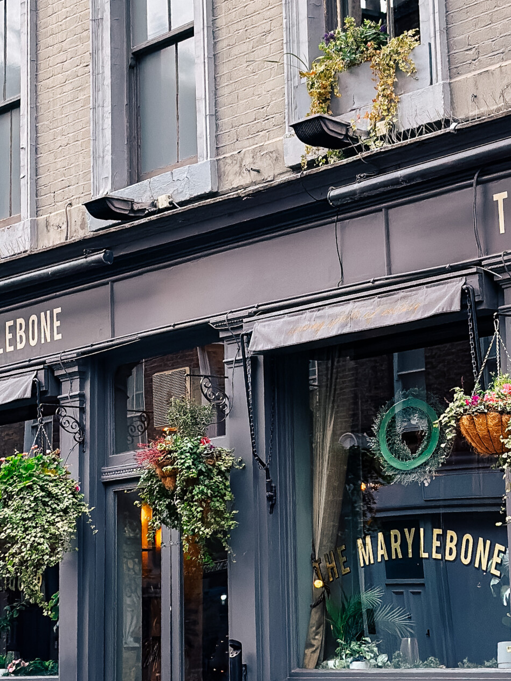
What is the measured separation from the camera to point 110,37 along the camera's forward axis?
13206 mm

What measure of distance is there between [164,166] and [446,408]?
3.57m

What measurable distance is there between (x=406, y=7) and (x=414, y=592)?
4.04 meters

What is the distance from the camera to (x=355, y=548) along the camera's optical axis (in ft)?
36.6

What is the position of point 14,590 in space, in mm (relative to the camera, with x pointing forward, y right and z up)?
(14065, -2103, -2185)

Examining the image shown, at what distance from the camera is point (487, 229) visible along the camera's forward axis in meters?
10.0

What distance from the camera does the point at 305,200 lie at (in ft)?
36.6

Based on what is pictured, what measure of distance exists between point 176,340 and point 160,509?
1.54 m

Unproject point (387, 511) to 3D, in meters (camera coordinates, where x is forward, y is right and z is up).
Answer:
(10.96, 0.91, -1.17)

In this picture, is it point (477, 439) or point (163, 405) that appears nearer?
point (477, 439)

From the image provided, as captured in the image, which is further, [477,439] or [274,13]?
[274,13]

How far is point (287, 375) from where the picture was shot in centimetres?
1168

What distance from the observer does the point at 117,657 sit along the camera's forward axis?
12864mm

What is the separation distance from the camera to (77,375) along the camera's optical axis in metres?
13.3

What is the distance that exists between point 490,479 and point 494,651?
108 centimetres

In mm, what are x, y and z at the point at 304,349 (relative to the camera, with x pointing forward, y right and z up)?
(11451, 352, -67)

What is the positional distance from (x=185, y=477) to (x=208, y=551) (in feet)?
2.73

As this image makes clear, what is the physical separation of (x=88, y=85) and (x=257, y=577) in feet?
15.0

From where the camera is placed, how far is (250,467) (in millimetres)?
11619

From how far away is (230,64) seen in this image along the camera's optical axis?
12.1 meters
